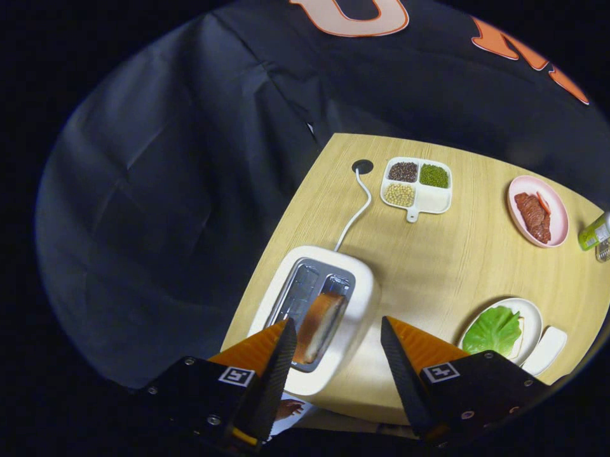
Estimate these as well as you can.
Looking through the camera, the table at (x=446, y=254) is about 13.1 in away.
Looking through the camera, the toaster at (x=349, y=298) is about 8.6 in away.
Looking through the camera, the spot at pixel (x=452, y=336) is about 10.0 in away.
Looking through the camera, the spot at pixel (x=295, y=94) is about 25.4 in away.
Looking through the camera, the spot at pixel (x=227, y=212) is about 31.3 in away.
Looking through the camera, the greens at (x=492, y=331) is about 7.9 in away.
